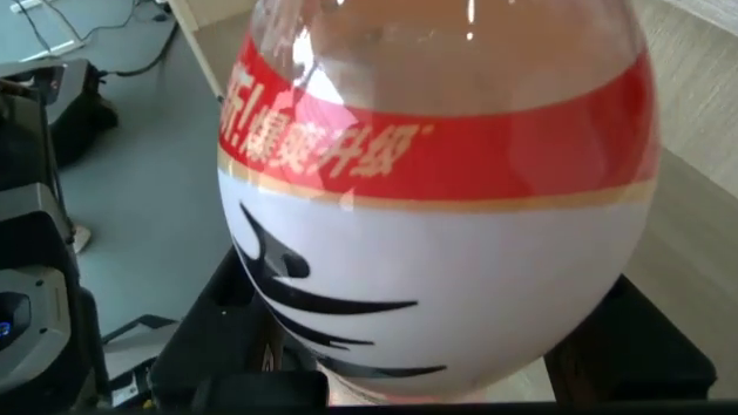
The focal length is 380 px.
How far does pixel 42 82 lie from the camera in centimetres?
163.4

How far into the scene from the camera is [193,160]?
1521mm

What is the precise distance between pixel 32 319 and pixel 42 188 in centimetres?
19.8

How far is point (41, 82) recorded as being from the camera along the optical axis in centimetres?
163.1

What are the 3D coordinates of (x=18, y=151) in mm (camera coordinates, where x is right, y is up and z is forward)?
(-513, 82, 559)

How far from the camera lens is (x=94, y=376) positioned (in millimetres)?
426

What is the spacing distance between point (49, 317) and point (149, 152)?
128.8cm

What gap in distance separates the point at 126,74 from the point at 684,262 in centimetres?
219.6

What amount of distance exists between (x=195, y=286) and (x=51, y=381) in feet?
2.737

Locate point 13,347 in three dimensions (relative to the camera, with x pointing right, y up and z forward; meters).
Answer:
(-0.385, -0.152, 0.415)

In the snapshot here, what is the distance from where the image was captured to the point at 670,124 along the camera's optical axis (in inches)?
19.83

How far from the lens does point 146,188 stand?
4.777 ft

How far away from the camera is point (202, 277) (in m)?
1.234

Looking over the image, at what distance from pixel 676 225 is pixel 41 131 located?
0.915 metres

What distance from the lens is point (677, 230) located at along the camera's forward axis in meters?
0.490

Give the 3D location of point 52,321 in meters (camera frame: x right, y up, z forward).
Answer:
(-0.361, -0.130, 0.435)

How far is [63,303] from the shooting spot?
1.482 ft

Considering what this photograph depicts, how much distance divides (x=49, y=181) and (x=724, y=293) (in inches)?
34.72
